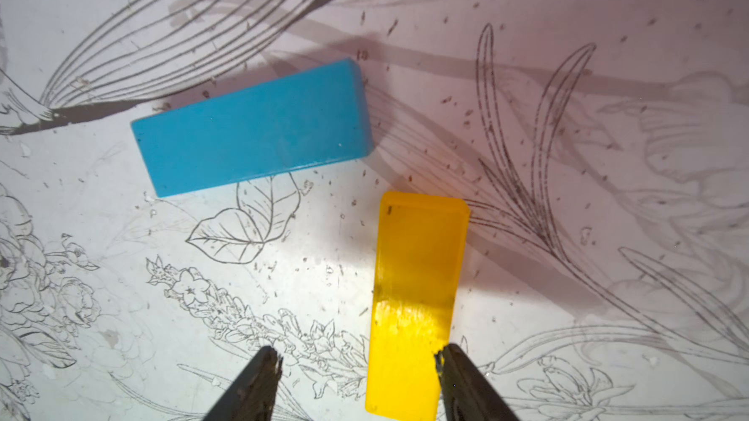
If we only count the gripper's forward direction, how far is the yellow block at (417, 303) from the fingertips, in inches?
Still 0.5 in.

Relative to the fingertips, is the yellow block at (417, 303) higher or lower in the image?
The yellow block at (417, 303) is higher in the image.

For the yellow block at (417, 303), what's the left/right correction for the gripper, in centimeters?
2.0 cm right, approximately.

